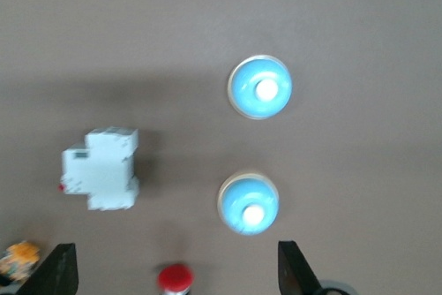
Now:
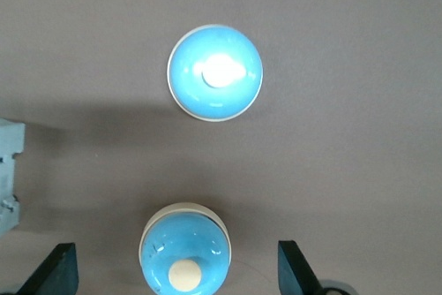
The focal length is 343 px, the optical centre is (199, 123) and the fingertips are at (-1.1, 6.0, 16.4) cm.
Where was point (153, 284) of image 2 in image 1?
[231, 223]
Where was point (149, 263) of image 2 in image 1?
[228, 211]
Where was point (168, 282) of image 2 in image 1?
[242, 220]
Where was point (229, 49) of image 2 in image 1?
[270, 74]
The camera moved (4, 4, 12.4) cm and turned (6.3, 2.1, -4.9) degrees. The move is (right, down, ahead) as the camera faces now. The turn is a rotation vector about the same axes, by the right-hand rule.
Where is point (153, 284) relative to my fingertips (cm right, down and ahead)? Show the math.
In image 1: (231, 223)
Lens distortion: small
Corrected for the turn = (231, 223) rotated by (-6.3, -2.1, 4.9) degrees = (209, 267)
Parallax in x = 209 − 153 = 56 px
Pixels from centre = 209 − 199 = 10 px
Depth = (focal length × move right − pixels from centre × move ahead) ÷ parallax = (343 × 4 − 10 × 12.4) ÷ 56 = (1372 − 124) ÷ 56 = 1248 ÷ 56 = 22.3 cm
Right of the camera ≈ -3.1 cm
Down from the camera ≈ 10.6 cm
From the fingertips = (right, down, depth) − fingertips = (-3.1, 10.6, 22.3) − (-1.1, 6.0, 16.4) = (-2.0, 4.6, 5.9) cm
Would closing now pinch that exact spot? no
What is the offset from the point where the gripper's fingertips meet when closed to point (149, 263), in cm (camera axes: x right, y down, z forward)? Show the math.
In image 1: (228, 211)
Lens distortion: small
Corrected for the turn = (228, 211) rotated by (-6.3, -2.1, 4.9) degrees = (207, 254)
Parallax in x = 207 − 149 = 58 px
Pixels from centre = 207 − 199 = 8 px
Depth = (focal length × move right − pixels from centre × move ahead) ÷ parallax = (343 × 4 − 8 × 12.4) ÷ 58 = (1372 − 99.2) ÷ 58 = 1272.8 ÷ 58 = 21.9 cm
Right of the camera = (x − centre x) × depth ÷ focal length = (149 − 199) × 21.9 ÷ 343 = -3.2 cm
Down from the camera = (y − centre y) × depth ÷ focal length = (263 − 123) × 21.9 ÷ 343 = 8.9 cm
From the fingertips = (right, down, depth) − fingertips = (-3.2, 8.9, 21.9) − (-1.1, 6.0, 16.4) = (-2.1, 2.9, 5.5) cm
Would closing now pinch that exact spot? no
